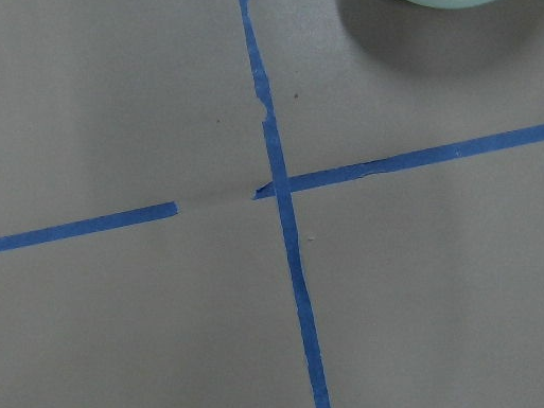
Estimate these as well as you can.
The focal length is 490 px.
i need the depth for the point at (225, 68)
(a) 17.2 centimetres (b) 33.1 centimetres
b
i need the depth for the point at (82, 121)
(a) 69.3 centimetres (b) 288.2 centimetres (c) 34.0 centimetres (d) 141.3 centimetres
c
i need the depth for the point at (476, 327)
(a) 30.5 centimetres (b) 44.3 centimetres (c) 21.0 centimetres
a
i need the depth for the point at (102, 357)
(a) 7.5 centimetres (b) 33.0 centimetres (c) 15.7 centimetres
b
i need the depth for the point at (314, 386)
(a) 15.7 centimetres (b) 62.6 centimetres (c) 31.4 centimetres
c
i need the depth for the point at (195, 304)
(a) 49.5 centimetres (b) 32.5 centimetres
b
